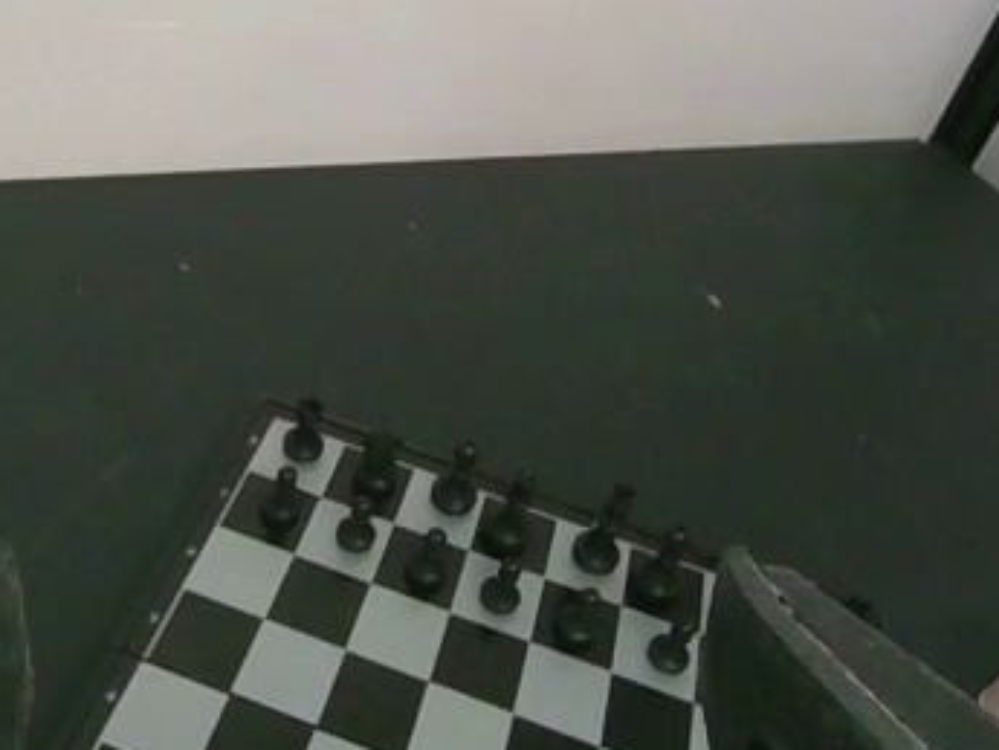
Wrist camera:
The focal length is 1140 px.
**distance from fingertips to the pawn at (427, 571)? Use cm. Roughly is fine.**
That's about 35 centimetres.

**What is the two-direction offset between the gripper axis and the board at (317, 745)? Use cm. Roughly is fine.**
It's 2 centimetres to the left and 24 centimetres down in the gripper's frame.

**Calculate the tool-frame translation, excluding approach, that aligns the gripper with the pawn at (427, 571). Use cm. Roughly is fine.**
To center the pawn at (427, 571) on the tool axis, the gripper moves 2 centimetres to the right and 23 centimetres down.

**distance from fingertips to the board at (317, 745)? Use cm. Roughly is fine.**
That's about 31 centimetres.

